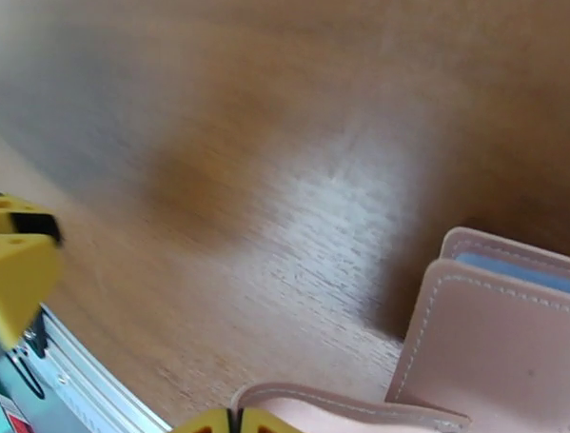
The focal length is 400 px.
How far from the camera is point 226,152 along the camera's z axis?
0.14m

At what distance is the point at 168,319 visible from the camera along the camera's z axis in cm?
18.4

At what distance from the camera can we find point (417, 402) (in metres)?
0.10

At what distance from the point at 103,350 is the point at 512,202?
0.814 ft

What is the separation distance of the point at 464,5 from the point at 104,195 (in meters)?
0.18

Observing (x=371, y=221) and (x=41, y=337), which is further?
(x=41, y=337)

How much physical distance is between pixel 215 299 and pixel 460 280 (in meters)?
0.10

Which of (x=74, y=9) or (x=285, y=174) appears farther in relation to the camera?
(x=74, y=9)

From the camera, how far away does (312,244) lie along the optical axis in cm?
13.1

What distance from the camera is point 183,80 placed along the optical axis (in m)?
0.14

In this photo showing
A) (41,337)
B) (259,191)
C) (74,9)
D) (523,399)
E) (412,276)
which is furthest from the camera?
(41,337)

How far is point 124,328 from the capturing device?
0.21m

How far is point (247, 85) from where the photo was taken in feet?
0.41

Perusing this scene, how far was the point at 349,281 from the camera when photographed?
5.02 inches

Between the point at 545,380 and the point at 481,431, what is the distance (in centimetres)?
2.4

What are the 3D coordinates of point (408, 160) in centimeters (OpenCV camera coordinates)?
(3.5, -1.5, 10.7)

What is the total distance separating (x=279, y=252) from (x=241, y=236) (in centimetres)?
1.6

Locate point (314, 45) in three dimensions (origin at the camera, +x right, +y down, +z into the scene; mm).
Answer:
(10, -50, 111)

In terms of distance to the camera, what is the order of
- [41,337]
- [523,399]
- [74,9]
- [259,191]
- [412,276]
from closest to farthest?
1. [523,399]
2. [412,276]
3. [259,191]
4. [74,9]
5. [41,337]

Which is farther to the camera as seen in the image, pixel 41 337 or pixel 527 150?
pixel 41 337

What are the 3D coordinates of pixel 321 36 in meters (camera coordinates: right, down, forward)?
(0.012, -0.053, 0.110)

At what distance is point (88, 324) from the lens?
0.773 ft

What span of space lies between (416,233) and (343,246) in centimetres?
2.5
